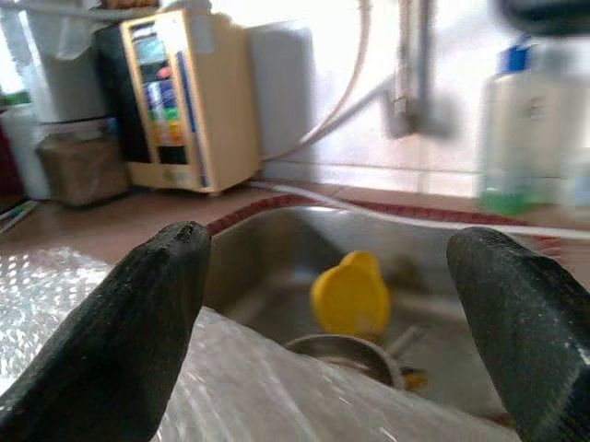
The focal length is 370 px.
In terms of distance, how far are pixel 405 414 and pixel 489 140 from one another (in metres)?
0.39

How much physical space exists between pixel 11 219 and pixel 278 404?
0.65 m

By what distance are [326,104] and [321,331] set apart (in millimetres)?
364

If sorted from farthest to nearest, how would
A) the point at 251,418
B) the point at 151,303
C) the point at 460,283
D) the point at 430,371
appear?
the point at 430,371 → the point at 251,418 → the point at 460,283 → the point at 151,303

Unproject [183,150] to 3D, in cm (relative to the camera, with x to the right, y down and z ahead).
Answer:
(-17.5, -10.5, 59.5)

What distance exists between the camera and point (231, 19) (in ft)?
1.99

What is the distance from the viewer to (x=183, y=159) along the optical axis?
1.974ft

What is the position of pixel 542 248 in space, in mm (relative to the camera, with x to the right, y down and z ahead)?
(268, 35, 390)

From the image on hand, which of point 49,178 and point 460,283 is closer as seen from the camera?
point 460,283

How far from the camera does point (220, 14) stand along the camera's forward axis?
0.58m

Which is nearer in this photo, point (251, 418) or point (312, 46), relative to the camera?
point (251, 418)

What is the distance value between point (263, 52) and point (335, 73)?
5.71 inches

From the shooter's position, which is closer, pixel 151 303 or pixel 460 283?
pixel 151 303

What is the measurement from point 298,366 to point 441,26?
1.580 ft

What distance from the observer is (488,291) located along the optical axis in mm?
82

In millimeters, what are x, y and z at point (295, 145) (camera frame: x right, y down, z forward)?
(6, -129, 674)

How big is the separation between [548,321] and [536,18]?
48.7cm

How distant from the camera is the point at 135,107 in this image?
0.62 m

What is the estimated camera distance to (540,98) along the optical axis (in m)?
0.42

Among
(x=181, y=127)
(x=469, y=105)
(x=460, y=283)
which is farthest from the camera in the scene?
(x=181, y=127)

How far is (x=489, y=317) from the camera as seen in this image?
0.265 feet

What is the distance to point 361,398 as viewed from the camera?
0.620 feet

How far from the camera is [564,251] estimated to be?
37.2cm
